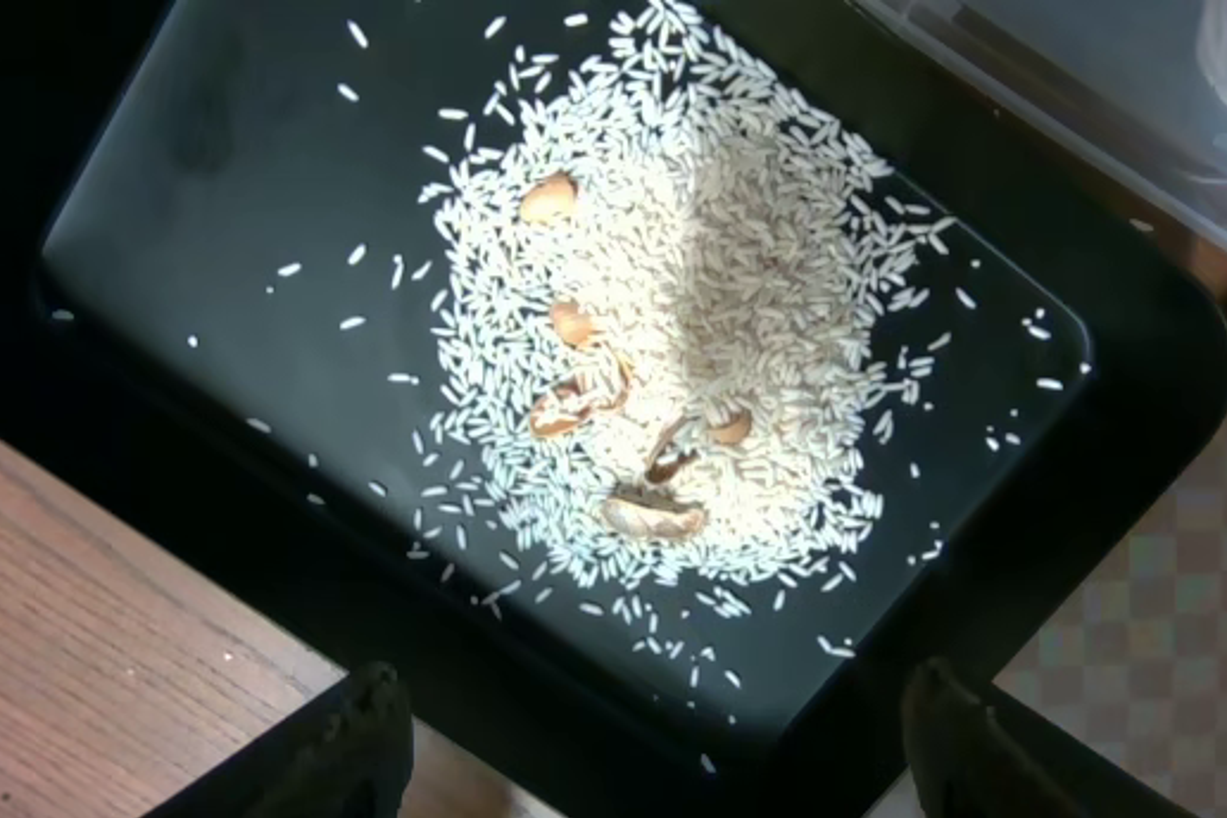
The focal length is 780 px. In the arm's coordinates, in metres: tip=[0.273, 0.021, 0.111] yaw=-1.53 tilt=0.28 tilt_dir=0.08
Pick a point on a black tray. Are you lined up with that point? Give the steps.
Black tray: at (124, 414)
Going straight down, the gripper lands at: (651, 479)
Error right in the picture: about -0.141 m
Error up in the picture: about 0.017 m
Picture right, in the arm's axes = (cos(yaw), sin(yaw)) = (cos(-1.53), sin(-1.53)) = (0.041, -0.999)
Picture up, in the arm's axes = (-sin(yaw), cos(yaw)) = (0.999, 0.041)
Move = error right * picture right + error up * picture up = -0.141 * (0.041, -0.999) + 0.017 * (0.999, 0.041) = (0.011, 0.142) m
New position = tip + move = (0.273, 0.021) + (0.011, 0.142) = (0.284, 0.163) m
Distance to move = sqrt(0.011^2 + 0.142^2) = 0.142 m
Lined up (within 0.02 m)? 0.142 >= 0.02, so no
